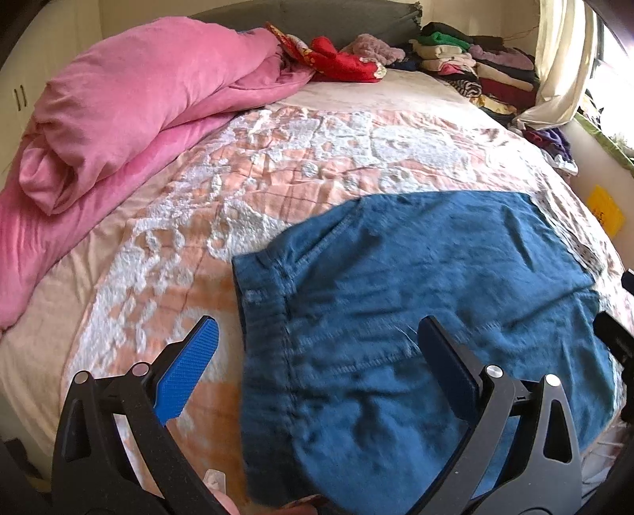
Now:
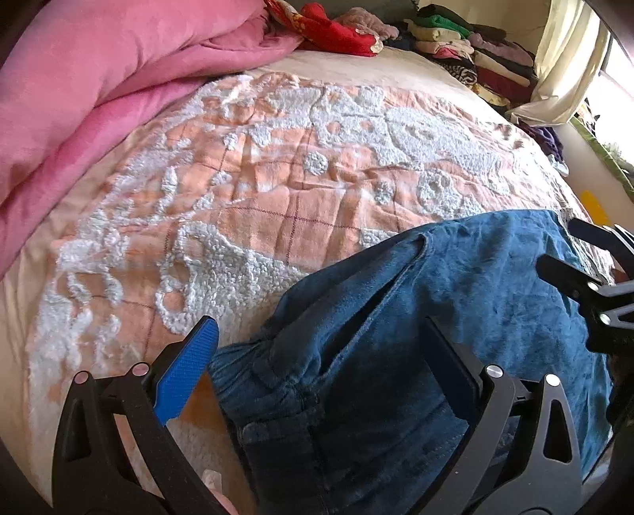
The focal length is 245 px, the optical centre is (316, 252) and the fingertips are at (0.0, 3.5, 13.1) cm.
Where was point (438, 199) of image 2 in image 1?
[397, 186]
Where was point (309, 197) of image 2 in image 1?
[300, 186]
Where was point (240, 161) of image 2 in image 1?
[262, 171]
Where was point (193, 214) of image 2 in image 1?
[232, 197]
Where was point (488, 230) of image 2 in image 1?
[432, 202]
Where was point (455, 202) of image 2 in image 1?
[412, 188]
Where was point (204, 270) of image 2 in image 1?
[237, 226]
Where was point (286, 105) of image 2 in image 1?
[295, 133]
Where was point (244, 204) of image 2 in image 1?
[262, 190]
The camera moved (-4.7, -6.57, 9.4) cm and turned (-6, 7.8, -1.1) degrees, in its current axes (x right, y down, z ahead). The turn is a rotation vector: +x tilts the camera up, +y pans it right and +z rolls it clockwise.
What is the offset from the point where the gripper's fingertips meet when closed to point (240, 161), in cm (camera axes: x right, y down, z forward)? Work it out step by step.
Match in image 1: (262, 171)
Lens distortion: too large to triangulate
Estimated depth ≈ 19.1 cm
Right of the camera ≈ -6.4 cm
Down from the camera ≈ -7.8 cm
From the fingertips = (right, down, depth) - fingertips = (-6.4, -7.8, 19.1) - (0.0, 3.5, 13.1) = (-6.4, -11.3, 6.0) cm
Would closing now pinch that exact spot? no
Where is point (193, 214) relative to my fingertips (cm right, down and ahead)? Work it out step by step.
Match in image 1: (232, 197)
Lens distortion: too large to triangulate
Estimated depth ≈ 14.0 cm
Right of the camera ≈ -7.8 cm
Down from the camera ≈ -2.4 cm
From the fingertips = (right, down, depth) - fingertips = (-7.8, -2.4, 14.0) - (0.0, 3.5, 13.1) = (-7.8, -5.9, 0.9) cm
Would closing now pinch that exact spot? no
